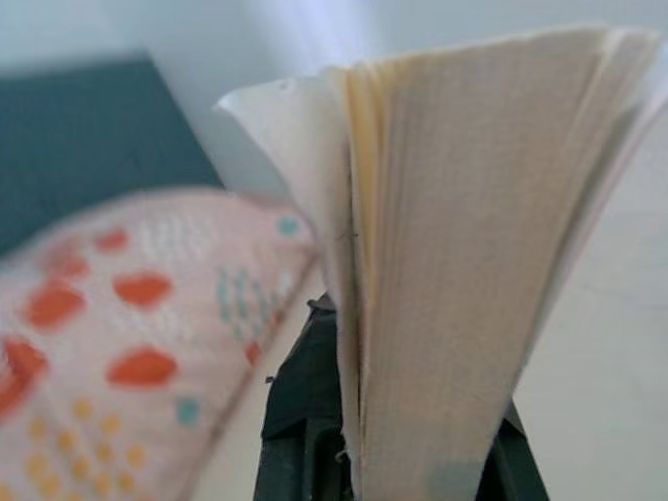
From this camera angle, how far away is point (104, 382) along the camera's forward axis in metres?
0.387

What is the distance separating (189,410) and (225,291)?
0.485ft

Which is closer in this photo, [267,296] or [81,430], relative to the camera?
[81,430]

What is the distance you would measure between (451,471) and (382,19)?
888 mm

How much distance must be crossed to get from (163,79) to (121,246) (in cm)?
56.4

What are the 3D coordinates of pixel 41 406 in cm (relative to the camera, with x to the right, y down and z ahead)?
(-24.3, 13.4, 35.7)

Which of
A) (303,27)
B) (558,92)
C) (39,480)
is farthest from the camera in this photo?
(303,27)

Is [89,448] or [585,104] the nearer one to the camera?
[585,104]

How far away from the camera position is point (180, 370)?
0.428 metres

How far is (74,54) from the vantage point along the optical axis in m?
0.848

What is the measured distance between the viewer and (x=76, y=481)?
0.331 metres

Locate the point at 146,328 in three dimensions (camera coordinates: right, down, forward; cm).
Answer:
(-19.4, 8.6, 44.6)

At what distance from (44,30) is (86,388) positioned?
76.4 centimetres

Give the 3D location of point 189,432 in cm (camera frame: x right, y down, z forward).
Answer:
(-13.5, 17.8, 40.6)

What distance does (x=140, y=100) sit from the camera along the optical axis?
871mm

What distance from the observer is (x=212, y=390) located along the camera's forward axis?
443 mm

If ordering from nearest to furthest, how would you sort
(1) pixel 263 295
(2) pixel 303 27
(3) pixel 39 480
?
(3) pixel 39 480
(1) pixel 263 295
(2) pixel 303 27

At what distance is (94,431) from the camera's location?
0.355 meters

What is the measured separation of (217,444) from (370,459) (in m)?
0.410

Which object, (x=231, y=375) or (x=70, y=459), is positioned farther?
(x=231, y=375)

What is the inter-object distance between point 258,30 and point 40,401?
2.554ft

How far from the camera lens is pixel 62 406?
36.0cm

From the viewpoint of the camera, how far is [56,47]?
82.1cm
